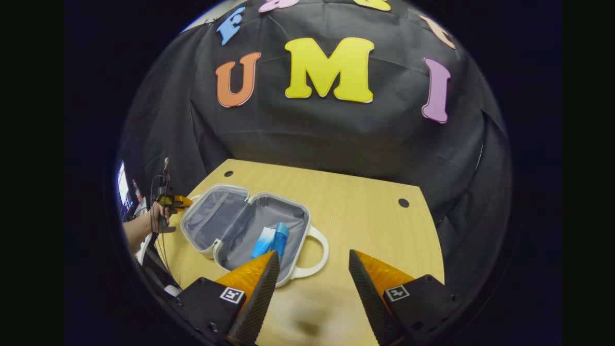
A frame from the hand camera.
The camera sees the table at [365, 220] at a depth of 53.5 centimetres.
As the crow flies, the spot at [350, 197] to the table at [365, 220] is 13.4 centimetres.
From the camera's viewpoint, the farther of the spot at [341, 282] and the spot at [384, 128] is the spot at [384, 128].
